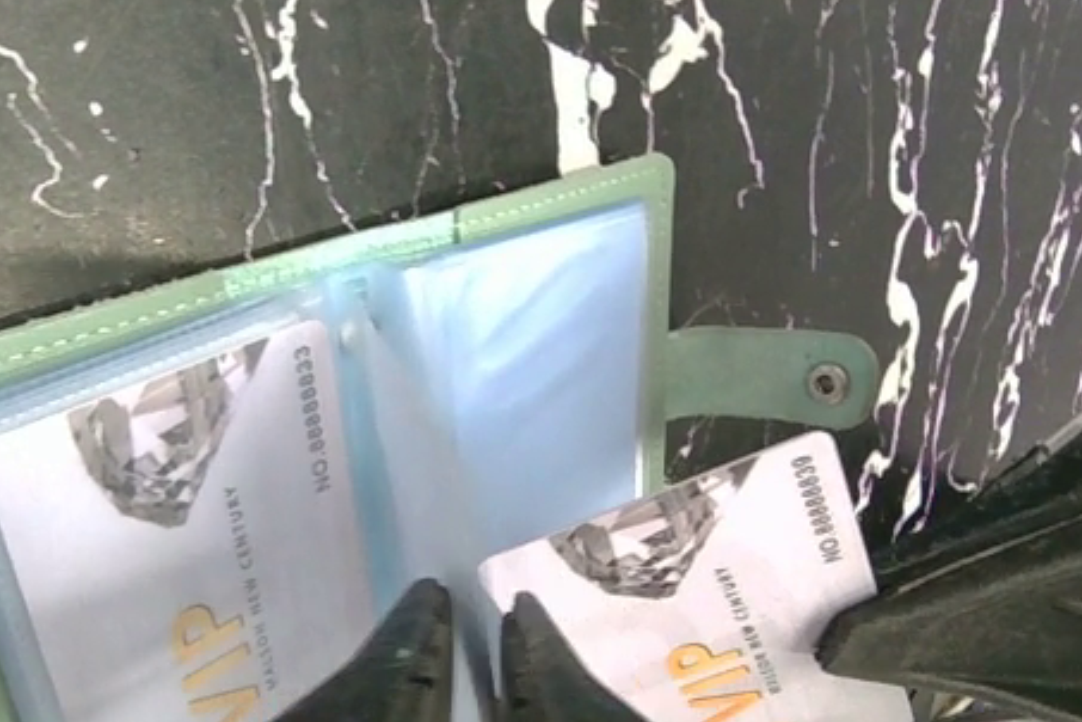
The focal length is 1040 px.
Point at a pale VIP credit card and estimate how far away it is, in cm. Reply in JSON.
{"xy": [173, 488], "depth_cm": 14.6}
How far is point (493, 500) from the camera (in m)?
0.197
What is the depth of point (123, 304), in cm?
14.1
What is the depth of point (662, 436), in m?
0.237
